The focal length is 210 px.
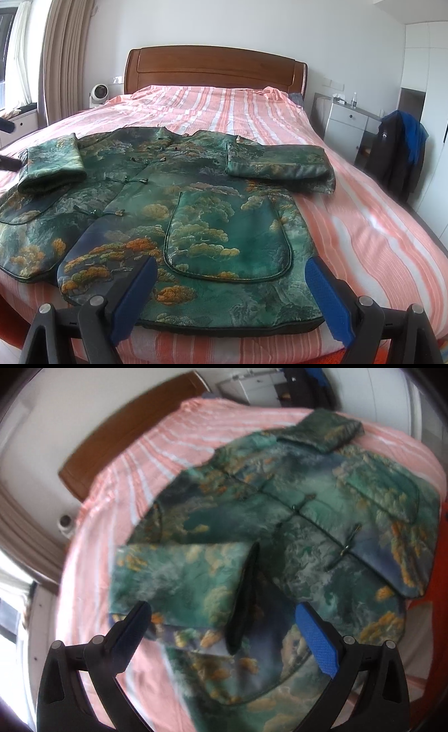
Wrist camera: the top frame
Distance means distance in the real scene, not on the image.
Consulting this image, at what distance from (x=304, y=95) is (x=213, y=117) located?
4.623ft

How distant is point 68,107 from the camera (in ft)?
6.153

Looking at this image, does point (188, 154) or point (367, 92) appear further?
point (367, 92)

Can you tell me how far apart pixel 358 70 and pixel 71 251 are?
2.767 metres

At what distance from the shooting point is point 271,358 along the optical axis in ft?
0.434

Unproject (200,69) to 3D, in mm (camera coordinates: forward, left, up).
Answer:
(1848, 233, 1137)

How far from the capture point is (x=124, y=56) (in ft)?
6.247

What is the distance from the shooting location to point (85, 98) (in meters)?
2.100

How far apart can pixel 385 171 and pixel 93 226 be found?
6.121 feet

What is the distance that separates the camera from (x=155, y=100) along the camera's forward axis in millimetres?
1527

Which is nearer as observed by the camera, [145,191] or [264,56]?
[145,191]

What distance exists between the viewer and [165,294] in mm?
146

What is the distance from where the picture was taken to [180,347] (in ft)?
0.434

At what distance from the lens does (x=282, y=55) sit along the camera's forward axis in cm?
184.5

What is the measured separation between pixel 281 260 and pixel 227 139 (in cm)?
44.0

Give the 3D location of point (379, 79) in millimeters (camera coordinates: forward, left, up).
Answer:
(1783, -1906, 1356)

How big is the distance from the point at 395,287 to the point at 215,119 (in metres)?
1.057

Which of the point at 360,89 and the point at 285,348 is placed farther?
the point at 360,89

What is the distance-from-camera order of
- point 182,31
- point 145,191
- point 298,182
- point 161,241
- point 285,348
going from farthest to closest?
point 182,31 → point 298,182 → point 145,191 → point 161,241 → point 285,348

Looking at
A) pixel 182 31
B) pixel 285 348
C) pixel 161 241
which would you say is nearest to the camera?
pixel 285 348

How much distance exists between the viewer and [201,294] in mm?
152

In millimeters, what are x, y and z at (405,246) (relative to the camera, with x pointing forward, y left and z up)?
(257, -336, -108)

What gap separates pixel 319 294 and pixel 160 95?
73.00 inches
